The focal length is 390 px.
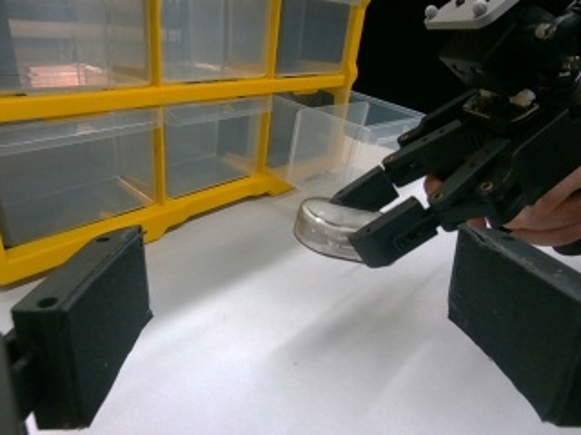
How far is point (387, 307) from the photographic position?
283 millimetres

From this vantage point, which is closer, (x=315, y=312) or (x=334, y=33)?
(x=315, y=312)

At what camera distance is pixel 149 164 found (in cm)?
30.1

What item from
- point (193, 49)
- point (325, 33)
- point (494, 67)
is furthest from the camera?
point (325, 33)

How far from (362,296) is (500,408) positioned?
0.10m

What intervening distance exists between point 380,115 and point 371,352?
0.862ft

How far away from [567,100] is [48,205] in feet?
0.98

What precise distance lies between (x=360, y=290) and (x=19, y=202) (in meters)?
0.24

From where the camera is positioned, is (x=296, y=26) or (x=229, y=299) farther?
(x=296, y=26)

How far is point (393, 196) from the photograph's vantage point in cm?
25.0

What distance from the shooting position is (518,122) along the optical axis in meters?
0.19

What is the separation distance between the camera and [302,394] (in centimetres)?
20.8

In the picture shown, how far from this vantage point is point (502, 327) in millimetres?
88

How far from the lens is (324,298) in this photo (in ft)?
0.93

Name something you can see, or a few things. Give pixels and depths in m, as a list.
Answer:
- case (324,229): 0.207 m

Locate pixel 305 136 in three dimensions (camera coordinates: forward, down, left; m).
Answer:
(0.352, -0.072, -0.013)

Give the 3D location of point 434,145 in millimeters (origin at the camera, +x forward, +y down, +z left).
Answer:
(234, -42, -84)

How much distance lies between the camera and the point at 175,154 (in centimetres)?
31.8
